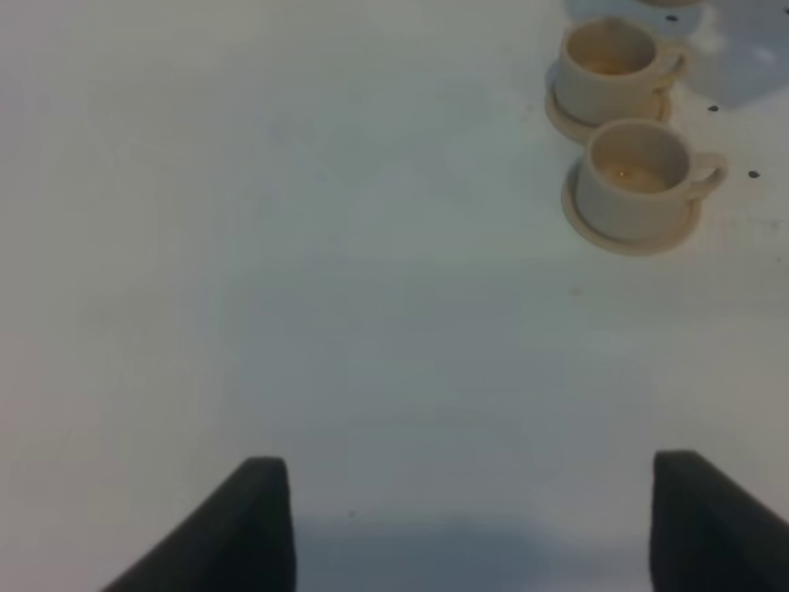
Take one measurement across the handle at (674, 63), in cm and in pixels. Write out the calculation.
Physical span ≈ 2.3 cm
Edges: (670, 87), (678, 43)
Apparent span = √((678 − 670)² + (87 − 43)²) = 45 px
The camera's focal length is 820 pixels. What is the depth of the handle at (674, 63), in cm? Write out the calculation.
Depth = focal length × physical span ÷ apparent span = 820 × 2.3 ÷ 45 = 41.9 cm
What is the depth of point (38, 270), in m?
0.401
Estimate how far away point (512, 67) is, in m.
0.476
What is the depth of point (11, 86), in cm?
47.1
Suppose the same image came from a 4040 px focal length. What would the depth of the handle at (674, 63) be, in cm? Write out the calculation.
Depth = focal length × physical span ÷ apparent span = 4040 × 2.3 ÷ 45 = 206.5 cm
